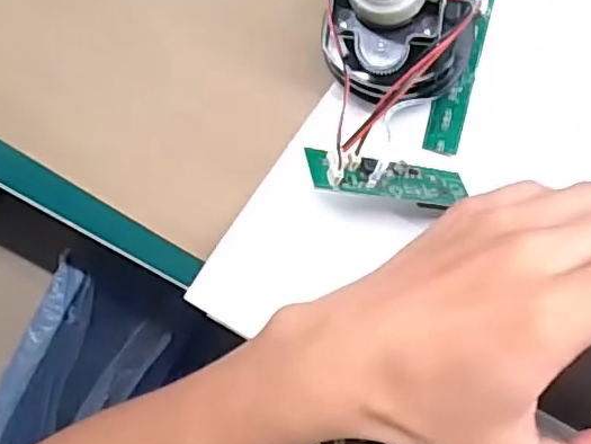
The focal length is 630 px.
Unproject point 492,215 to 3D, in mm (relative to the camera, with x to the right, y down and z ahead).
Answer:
(69, -2, 212)

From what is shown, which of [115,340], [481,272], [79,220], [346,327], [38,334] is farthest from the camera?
[115,340]

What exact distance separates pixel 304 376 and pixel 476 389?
0.06 meters

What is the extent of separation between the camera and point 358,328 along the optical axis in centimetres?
21.5

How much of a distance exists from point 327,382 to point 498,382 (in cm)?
5.7

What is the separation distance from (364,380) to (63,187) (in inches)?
6.84

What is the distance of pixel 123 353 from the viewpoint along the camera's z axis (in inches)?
23.32

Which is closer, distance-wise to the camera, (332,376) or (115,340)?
(332,376)

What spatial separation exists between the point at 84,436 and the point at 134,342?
0.34 m

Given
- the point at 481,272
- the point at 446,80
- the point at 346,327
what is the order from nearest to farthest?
the point at 481,272, the point at 346,327, the point at 446,80

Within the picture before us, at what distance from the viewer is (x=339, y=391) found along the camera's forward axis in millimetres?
208

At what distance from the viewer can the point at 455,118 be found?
0.947ft

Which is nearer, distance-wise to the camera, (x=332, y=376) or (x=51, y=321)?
(x=332, y=376)

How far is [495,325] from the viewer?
184 mm

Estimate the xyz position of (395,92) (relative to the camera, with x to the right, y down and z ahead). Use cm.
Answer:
(3.9, -4.9, 23.9)

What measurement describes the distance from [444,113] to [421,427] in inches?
6.01

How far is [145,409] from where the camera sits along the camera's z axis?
25.4 centimetres

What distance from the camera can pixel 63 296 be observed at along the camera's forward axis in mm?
496

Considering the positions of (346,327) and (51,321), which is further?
(51,321)

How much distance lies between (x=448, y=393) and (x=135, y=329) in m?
0.45

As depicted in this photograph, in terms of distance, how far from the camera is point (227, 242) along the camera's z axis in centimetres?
29.1

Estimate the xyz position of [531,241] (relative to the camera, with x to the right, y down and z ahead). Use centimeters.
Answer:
(7.5, 0.6, 19.0)

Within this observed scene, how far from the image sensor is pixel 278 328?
23.2cm
